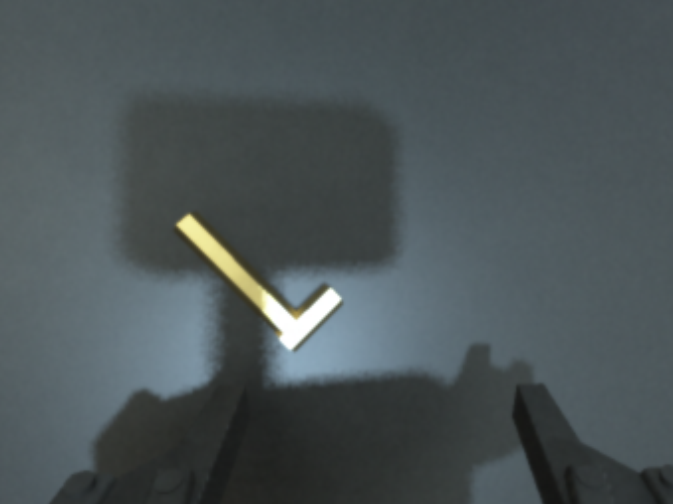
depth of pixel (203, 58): 13.3cm.
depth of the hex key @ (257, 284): 12.3cm.
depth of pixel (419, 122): 13.9cm.
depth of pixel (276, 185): 13.2cm.
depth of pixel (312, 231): 13.2cm.
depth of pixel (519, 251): 13.9cm.
